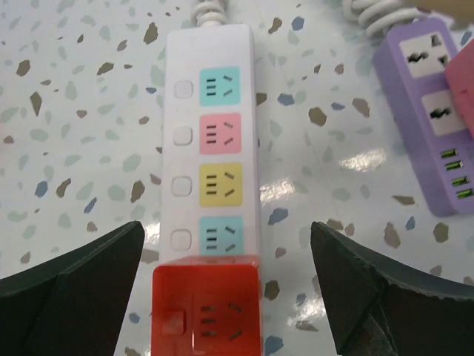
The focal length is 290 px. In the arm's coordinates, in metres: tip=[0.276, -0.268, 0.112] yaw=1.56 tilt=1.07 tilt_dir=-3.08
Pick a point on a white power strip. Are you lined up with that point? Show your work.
White power strip: at (211, 111)
Where the gripper would land if it went straight down: (241, 233)
Offset right in the picture ≈ -0.024 m
Offset up in the picture ≈ 0.099 m
Picture right, in the arm's axes = (cos(yaw), sin(yaw)) = (cos(1.56), sin(1.56)) = (0.011, 1.000)
Picture up, in the arm's axes = (-sin(yaw), cos(yaw)) = (-1.000, 0.011)
Move = offset right × picture right + offset up × picture up = -0.024 × (0.011, 1.000) + 0.099 × (-1.000, 0.011) = (-0.099, -0.023) m
New position = tip + move = (0.276, -0.268) + (-0.099, -0.023) = (0.177, -0.291) m
Distance to move = √((-0.099)² + (-0.023)²) = 0.102 m
Lined up (within 0.02 m)? 0.102 ≥ 0.02, so no
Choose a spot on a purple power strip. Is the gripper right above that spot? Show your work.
Purple power strip: at (426, 111)
Where the gripper would land if it went straight down: (241, 233)
Offset right in the picture ≈ 0.144 m
Offset up in the picture ≈ 0.092 m
Picture right, in the arm's axes = (cos(yaw), sin(yaw)) = (cos(1.56), sin(1.56)) = (0.011, 1.000)
Picture up, in the arm's axes = (-sin(yaw), cos(yaw)) = (-1.000, 0.011)
Move = offset right × picture right + offset up × picture up = 0.144 × (0.011, 1.000) + 0.092 × (-1.000, 0.011) = (-0.090, 0.145) m
New position = tip + move = (0.276, -0.268) + (-0.090, 0.145) = (0.186, -0.123) m
Distance to move = √((-0.090)² + 0.145²) = 0.171 m
Lined up (within 0.02 m)? 0.171 ≥ 0.02, so no
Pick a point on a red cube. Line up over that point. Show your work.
Red cube: at (206, 308)
Where the gripper would land if it went straight down: (241, 233)
Offset right in the picture ≈ -0.013 m
Offset up in the picture ≈ -0.041 m
Picture right, in the arm's axes = (cos(yaw), sin(yaw)) = (cos(1.56), sin(1.56)) = (0.011, 1.000)
Picture up, in the arm's axes = (-sin(yaw), cos(yaw)) = (-1.000, 0.011)
Move = offset right × picture right + offset up × picture up = -0.013 × (0.011, 1.000) + (-0.041) × (-1.000, 0.011) = (0.041, -0.013) m
New position = tip + move = (0.276, -0.268) + (0.041, -0.013) = (0.317, -0.281) m
Distance to move = √(0.041² + (-0.013)²) = 0.043 m
Lined up already (within 0.02 m)? 0.043 ≥ 0.02, so no
